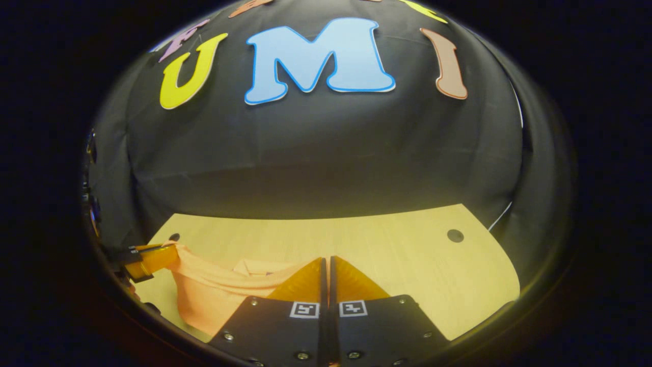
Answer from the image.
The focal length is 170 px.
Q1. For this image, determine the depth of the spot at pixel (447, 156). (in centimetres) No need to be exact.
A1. 35 cm, roughly.

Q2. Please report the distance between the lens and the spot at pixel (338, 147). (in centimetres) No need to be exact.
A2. 35 cm from the camera.

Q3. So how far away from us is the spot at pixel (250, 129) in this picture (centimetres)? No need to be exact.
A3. 33 cm.

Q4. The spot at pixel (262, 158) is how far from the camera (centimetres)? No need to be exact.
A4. 36 cm, roughly.

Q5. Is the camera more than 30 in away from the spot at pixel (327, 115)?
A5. No

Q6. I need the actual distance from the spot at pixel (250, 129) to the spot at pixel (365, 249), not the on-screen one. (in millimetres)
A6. approx 405 mm

